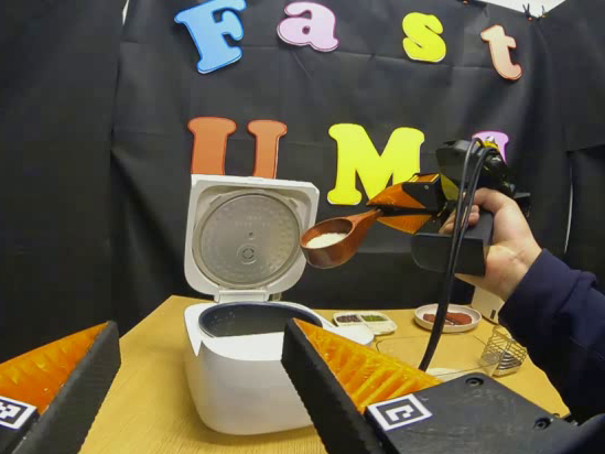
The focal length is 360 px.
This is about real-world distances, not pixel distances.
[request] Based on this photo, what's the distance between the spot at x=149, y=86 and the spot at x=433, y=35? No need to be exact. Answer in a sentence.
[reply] The straight-line distance between the spot at x=149, y=86 and the spot at x=433, y=35 is 1044 mm.
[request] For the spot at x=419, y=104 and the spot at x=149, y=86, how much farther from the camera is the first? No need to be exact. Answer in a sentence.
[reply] From the camera, the spot at x=419, y=104 is more distant than the spot at x=149, y=86 by 152 mm.
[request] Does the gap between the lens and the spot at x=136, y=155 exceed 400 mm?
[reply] yes
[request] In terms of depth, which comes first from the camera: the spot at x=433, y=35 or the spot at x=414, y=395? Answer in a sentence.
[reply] Looking at the spot at x=433, y=35 and the spot at x=414, y=395, the camera sits closer to the spot at x=414, y=395.
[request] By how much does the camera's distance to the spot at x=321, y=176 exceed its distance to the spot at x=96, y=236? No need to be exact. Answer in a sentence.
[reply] The range offset of the spot at x=321, y=176 beyond the spot at x=96, y=236 is 170 mm.
